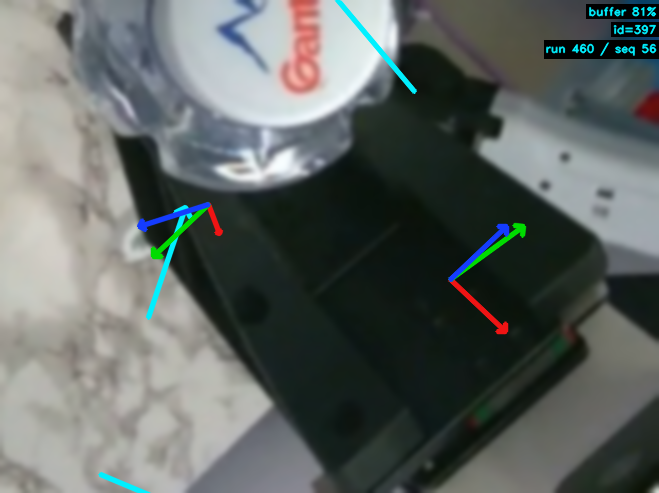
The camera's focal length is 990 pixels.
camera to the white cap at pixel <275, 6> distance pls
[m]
about 0.129 m
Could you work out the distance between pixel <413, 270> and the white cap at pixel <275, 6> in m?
about 0.113 m
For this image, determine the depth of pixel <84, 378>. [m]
about 0.633 m
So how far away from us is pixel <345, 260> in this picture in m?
about 0.234 m
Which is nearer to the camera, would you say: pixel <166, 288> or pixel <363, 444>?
pixel <363, 444>
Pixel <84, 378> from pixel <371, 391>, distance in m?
about 0.450 m
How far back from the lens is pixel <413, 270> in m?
about 0.233 m
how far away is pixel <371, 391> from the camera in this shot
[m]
about 0.218 m
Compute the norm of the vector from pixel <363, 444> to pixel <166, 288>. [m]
about 0.452 m
